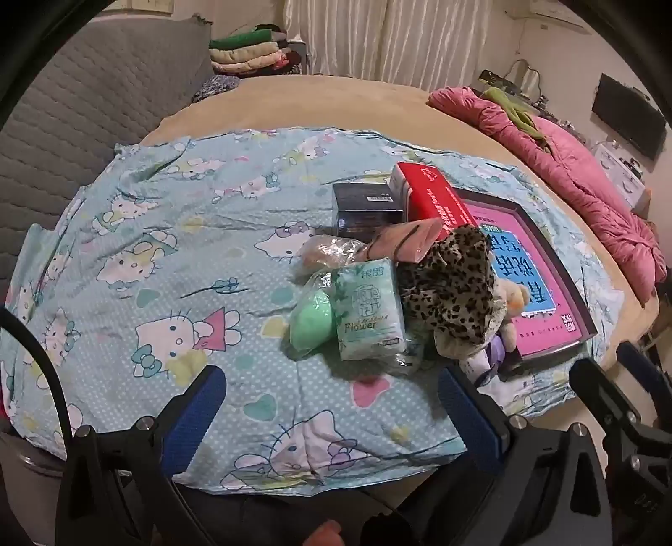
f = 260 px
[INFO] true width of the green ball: 4.3 cm
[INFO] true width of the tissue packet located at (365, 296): 5.4 cm
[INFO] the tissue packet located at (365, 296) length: 7.7 cm
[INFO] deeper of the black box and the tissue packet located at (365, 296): the black box
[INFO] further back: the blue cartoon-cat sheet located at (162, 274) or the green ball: the blue cartoon-cat sheet
